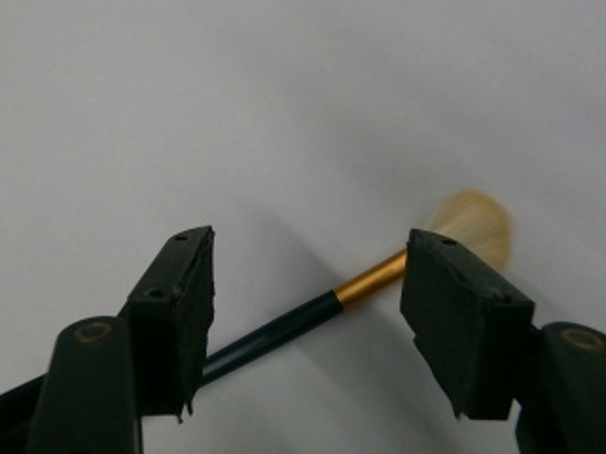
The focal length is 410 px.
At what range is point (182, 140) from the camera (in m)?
0.146

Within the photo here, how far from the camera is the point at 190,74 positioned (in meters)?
0.152

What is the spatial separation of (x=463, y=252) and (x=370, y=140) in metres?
0.062

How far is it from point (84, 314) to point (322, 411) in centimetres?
8.5

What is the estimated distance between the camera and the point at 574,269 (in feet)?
0.411

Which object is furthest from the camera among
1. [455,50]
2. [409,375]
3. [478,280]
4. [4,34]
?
[4,34]

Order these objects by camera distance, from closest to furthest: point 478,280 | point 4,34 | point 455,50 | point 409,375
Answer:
1. point 478,280
2. point 409,375
3. point 455,50
4. point 4,34

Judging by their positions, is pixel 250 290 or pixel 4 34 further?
pixel 4 34

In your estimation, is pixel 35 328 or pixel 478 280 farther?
pixel 35 328

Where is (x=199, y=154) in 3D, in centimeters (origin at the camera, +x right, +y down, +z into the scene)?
(-3.7, -2.6, 14.4)

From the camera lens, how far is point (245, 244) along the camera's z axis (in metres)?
0.135

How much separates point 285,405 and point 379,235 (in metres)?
0.060

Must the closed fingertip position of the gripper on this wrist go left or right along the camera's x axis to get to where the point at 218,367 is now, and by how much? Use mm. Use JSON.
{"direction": "left", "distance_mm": 26}

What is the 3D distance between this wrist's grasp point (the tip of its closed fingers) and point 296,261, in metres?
0.021

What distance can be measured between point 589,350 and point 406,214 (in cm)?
7.1

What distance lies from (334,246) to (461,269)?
0.056 meters

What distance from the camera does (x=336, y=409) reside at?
0.401 feet

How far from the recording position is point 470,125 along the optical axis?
0.450 ft

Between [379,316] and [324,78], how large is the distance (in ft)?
0.273

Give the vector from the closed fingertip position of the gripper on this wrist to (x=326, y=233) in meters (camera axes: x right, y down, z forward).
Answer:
(0.008, -0.004, 0.021)

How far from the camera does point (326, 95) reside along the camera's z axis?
0.144 metres

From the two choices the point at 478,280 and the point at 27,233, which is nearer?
the point at 478,280

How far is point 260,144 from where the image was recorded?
0.143 meters

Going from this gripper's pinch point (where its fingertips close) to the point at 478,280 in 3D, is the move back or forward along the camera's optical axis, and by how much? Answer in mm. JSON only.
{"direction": "back", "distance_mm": 36}

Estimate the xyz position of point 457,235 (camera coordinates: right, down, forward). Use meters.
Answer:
(0.047, 0.003, 0.130)

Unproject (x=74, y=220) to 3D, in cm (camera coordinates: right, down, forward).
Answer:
(-8.3, -0.2, 14.3)

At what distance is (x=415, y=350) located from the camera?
12.4 centimetres
